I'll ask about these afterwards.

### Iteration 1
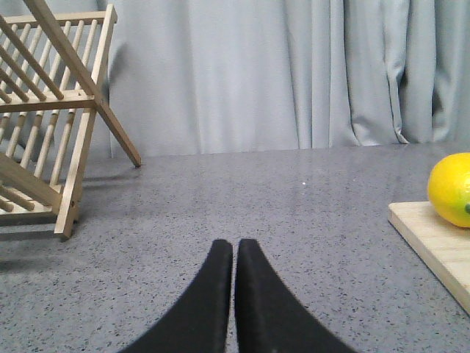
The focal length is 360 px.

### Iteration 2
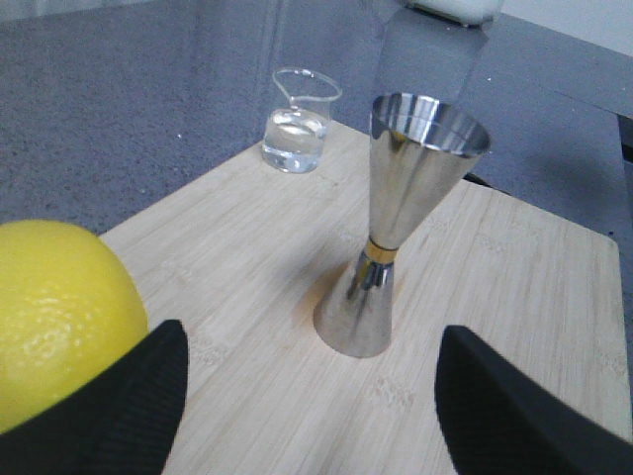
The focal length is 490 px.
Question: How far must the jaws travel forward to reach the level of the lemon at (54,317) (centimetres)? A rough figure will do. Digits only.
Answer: 3

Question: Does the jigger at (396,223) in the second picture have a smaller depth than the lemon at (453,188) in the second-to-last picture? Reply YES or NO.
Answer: YES

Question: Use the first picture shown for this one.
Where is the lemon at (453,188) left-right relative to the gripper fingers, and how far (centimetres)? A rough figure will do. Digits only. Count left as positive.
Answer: -19

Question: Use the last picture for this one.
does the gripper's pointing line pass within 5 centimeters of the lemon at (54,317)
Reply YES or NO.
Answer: NO

